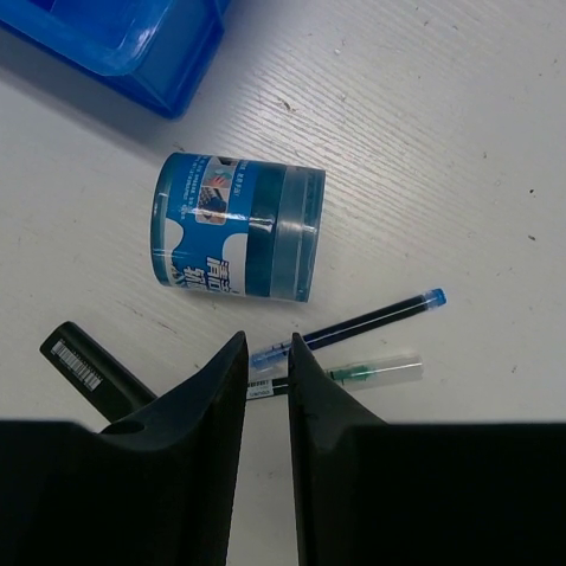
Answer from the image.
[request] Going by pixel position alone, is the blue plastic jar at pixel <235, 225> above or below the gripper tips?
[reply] Above.
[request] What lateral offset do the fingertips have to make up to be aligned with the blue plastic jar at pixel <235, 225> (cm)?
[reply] Left by 1.5 cm.
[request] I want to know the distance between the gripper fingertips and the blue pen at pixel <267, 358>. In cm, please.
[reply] About 11.1 cm.
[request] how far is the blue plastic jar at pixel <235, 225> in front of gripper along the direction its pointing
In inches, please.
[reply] About 2.4 in.
